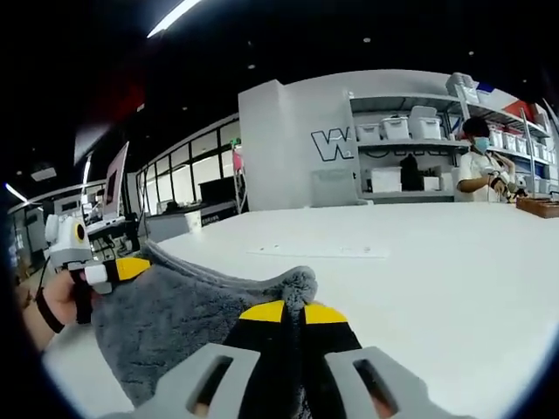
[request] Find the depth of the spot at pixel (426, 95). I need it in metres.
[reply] 1.314 metres
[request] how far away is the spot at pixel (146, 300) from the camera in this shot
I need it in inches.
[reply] 5.0 inches
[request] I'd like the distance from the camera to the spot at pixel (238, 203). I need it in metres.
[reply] 2.668 metres
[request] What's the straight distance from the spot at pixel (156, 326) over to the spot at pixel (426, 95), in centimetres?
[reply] 256.1 centimetres
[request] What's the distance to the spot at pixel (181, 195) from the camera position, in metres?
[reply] 4.234 metres
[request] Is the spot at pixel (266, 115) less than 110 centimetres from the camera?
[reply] no
